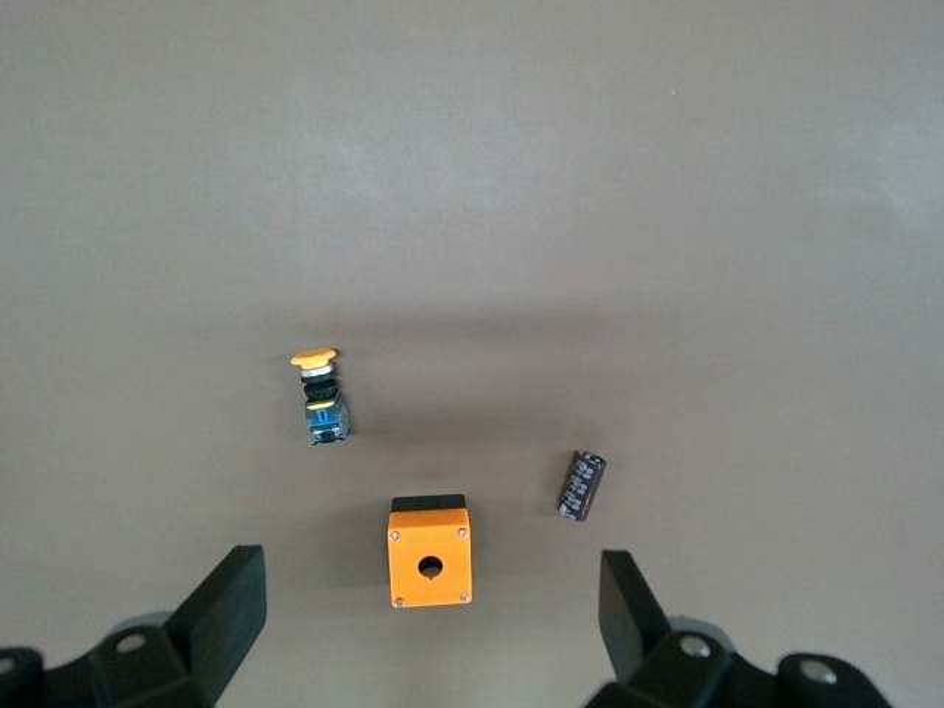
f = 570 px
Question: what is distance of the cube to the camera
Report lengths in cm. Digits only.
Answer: 50.2

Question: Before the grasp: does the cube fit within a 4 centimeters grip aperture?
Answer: no

